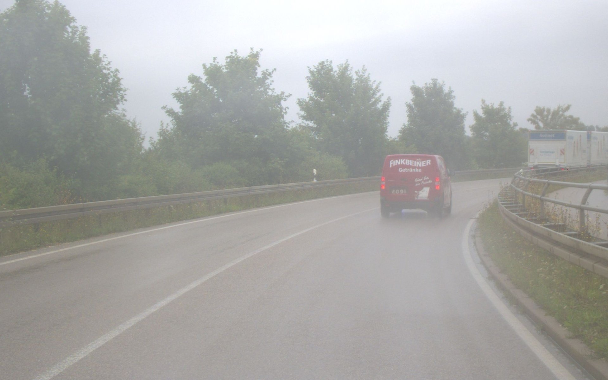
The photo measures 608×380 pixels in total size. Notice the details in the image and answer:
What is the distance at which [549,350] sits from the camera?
9.27 m

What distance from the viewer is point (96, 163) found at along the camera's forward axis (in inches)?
1220

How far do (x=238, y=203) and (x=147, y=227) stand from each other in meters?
9.71

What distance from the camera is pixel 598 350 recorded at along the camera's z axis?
862 cm

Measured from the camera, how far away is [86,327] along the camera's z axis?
1026 cm

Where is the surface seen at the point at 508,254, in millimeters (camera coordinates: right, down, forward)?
(3259, 1071, 17113)

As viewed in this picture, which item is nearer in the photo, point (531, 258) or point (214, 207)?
point (531, 258)

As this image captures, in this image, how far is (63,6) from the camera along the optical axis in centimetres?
3242

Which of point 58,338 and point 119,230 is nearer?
point 58,338

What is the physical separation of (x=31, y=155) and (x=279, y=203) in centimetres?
1232

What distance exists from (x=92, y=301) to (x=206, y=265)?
15.4ft

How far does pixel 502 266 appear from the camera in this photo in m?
16.4

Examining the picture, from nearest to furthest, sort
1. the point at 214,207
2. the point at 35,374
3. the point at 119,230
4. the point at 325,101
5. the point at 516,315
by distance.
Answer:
1. the point at 35,374
2. the point at 516,315
3. the point at 119,230
4. the point at 214,207
5. the point at 325,101

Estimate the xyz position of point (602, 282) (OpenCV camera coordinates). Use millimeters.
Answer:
(3241, 1031, 11712)

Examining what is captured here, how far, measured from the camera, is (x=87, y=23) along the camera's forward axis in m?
32.6

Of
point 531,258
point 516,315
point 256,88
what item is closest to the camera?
point 516,315

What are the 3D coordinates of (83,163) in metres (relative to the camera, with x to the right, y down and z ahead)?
(-6.33, -0.66, 31.45)

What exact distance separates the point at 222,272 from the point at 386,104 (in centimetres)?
5410

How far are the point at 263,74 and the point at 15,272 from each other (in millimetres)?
36210

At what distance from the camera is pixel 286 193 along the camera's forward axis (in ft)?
148

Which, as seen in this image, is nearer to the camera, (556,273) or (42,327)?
(42,327)

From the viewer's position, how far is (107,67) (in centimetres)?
3203

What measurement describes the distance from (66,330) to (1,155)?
71.6 ft
